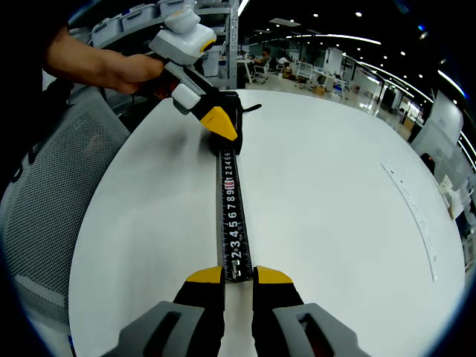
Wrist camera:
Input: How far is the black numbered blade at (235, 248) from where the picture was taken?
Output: ~12 centimetres.
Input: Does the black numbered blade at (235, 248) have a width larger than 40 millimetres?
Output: No.
